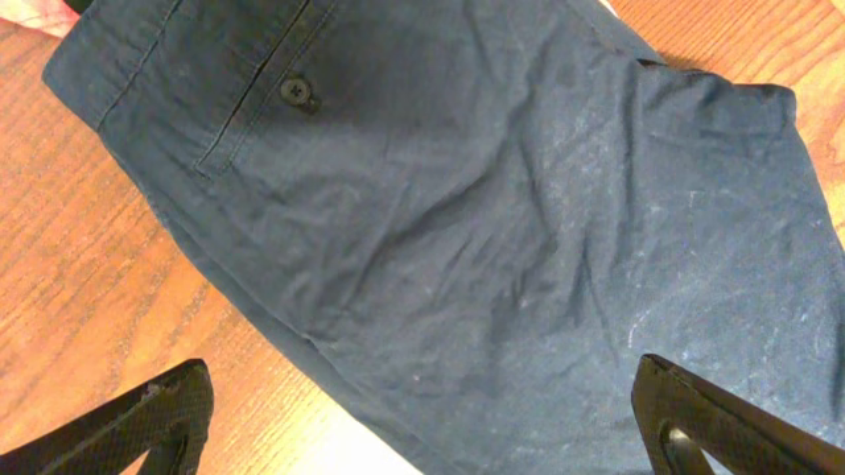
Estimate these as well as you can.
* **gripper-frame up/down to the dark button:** up: 4.8 cm
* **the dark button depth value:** 23.6 cm
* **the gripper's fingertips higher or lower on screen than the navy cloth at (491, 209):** lower
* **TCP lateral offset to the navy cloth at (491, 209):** right: 4.1 cm
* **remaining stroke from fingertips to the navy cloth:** 16.1 cm
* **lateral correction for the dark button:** left
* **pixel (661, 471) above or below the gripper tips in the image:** below
